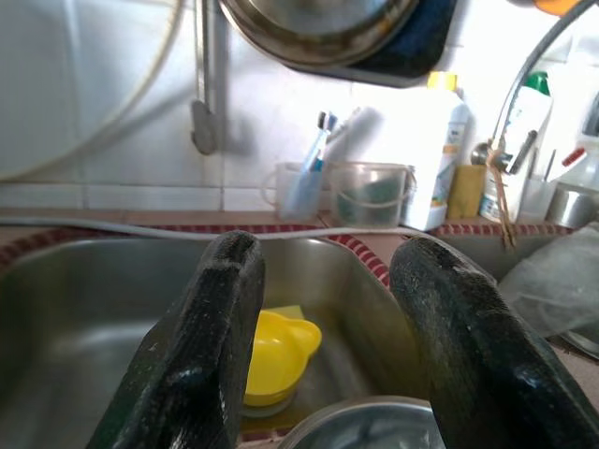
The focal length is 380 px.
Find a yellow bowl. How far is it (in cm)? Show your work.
Pixel: (274, 353)
Edge pixels: (275, 403), (291, 318)
Apparent size = √((291 − 275)² + (403 − 318)²) = 86 px
True size ≈ 10.0 cm
Depth = focal length × true size ÷ apparent size = 380 × 10.0 ÷ 86 = 44.2 cm
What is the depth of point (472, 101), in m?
0.630
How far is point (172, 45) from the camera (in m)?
0.494
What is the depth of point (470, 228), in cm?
62.4
